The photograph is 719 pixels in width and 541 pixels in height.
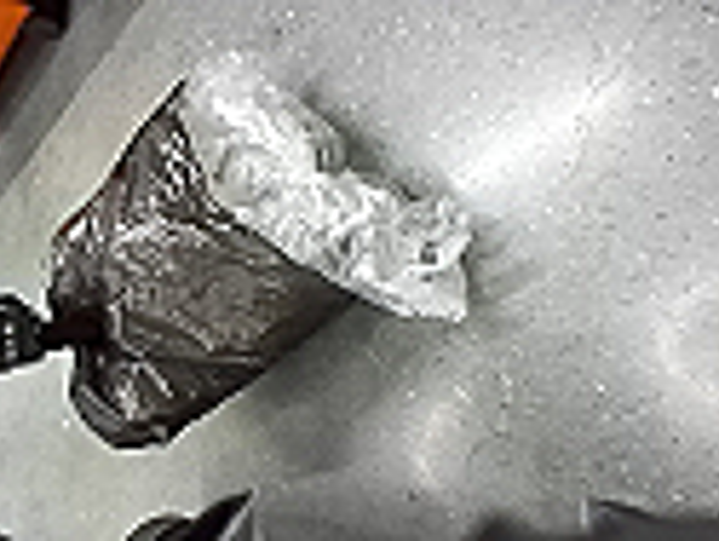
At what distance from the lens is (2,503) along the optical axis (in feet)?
3.757

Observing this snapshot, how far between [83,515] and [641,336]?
37.49 inches

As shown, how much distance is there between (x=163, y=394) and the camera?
19.35 inches

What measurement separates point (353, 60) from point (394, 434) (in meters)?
0.403

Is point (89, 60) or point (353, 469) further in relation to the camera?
point (89, 60)

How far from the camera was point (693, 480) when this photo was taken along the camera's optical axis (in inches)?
14.68

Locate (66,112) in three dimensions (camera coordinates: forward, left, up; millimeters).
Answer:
(1016, 580, 314)

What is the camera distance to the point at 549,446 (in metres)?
0.434

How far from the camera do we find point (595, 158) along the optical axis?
422 mm

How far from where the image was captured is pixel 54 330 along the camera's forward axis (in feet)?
1.653

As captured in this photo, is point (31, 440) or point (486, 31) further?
point (31, 440)

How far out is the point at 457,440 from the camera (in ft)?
1.585

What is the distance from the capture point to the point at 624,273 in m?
0.406

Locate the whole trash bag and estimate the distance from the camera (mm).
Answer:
(169, 290), 458 mm

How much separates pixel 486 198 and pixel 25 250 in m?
1.055

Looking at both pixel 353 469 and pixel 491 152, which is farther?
pixel 353 469

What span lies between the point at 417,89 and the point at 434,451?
356 mm

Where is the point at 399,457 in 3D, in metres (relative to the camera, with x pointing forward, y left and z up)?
(0.519, -0.040, -0.187)
